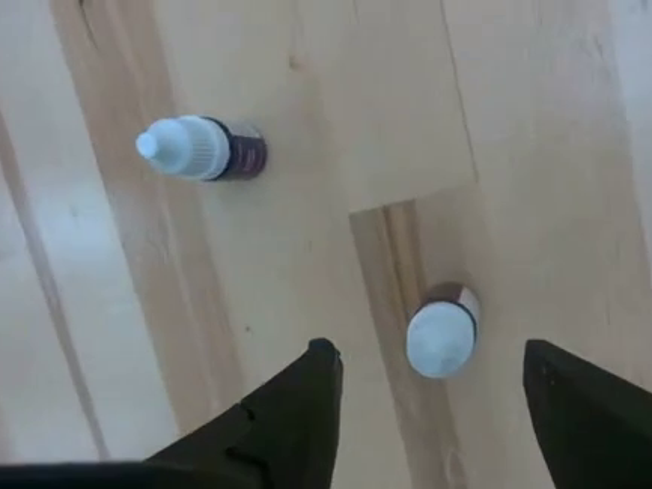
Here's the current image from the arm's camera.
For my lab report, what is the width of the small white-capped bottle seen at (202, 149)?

17 millimetres.

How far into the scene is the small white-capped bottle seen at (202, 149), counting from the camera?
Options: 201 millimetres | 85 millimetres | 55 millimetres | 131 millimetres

131 millimetres

